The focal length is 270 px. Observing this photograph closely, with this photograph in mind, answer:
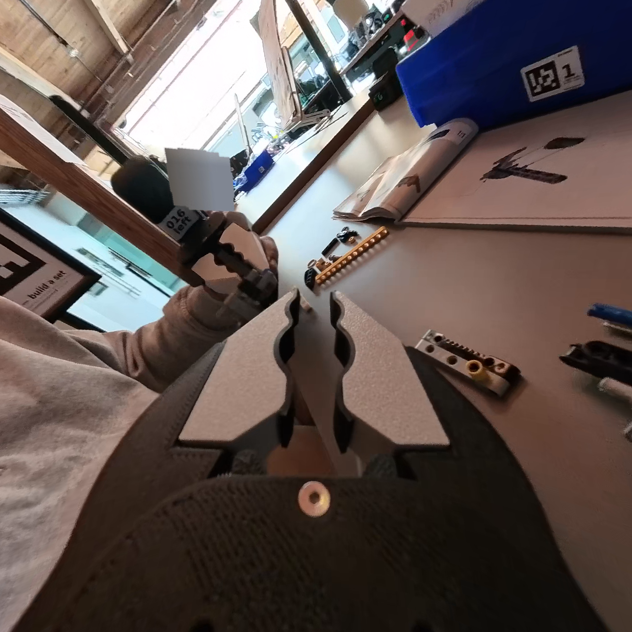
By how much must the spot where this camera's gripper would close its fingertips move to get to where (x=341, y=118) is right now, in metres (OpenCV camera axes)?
(0.087, -0.661, 0.755)

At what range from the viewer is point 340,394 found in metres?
0.077

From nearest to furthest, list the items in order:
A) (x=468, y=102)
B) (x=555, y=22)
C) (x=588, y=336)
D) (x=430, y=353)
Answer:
(x=588, y=336)
(x=430, y=353)
(x=555, y=22)
(x=468, y=102)

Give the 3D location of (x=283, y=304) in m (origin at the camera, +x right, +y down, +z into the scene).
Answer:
(-0.014, -0.005, 0.117)

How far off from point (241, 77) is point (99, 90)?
2.363 meters

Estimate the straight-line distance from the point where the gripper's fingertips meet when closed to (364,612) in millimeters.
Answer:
128

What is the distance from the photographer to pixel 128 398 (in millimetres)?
302

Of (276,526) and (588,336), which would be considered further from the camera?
(588,336)

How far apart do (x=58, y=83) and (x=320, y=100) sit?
12.755ft

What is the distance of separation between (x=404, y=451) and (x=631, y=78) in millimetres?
302

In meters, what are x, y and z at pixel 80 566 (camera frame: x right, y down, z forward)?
(-0.040, 0.042, 0.045)

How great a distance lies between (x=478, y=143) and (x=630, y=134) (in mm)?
132

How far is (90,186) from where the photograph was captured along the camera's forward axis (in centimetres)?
152.4

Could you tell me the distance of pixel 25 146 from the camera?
1.377m

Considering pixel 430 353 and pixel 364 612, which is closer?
pixel 364 612

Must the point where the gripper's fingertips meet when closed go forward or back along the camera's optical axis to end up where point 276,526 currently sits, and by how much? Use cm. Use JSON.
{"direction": "back", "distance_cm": 10.6}

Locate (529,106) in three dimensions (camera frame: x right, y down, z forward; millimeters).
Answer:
(193, -190, 240)

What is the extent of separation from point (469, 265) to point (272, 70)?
1.505 metres

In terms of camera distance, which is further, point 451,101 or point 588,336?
point 451,101

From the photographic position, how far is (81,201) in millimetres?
1553

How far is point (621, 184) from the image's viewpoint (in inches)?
5.87

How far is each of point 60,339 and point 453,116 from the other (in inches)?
20.27

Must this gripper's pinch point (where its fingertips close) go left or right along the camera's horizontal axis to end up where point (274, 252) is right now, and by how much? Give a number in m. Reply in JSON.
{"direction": "left", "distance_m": 0.043}

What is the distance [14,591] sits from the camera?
13.9 cm

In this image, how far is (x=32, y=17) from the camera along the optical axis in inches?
120.59

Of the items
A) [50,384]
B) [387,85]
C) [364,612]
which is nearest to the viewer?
[364,612]

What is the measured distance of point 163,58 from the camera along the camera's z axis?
176.61 inches
